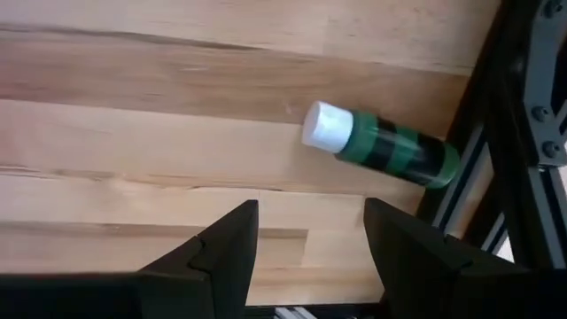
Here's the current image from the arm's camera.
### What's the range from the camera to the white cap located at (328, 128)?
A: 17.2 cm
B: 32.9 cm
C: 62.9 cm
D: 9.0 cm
A

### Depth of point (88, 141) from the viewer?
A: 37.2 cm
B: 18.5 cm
B

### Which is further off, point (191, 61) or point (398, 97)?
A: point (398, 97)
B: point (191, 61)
A

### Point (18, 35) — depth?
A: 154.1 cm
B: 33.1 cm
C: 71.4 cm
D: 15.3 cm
D

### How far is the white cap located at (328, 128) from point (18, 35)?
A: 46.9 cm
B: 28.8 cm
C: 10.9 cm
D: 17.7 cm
D

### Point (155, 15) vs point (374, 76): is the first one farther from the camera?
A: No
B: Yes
A

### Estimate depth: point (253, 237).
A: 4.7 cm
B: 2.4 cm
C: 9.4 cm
C

